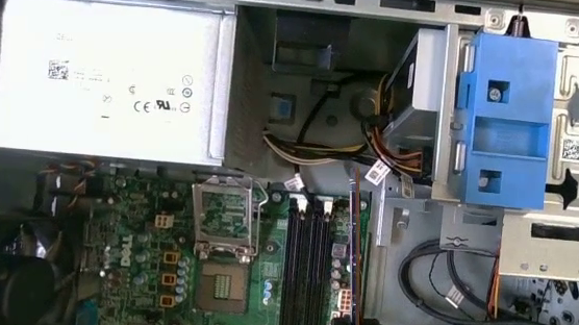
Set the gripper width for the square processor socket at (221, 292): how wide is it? 42 millimetres
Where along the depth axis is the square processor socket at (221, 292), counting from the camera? 348 millimetres
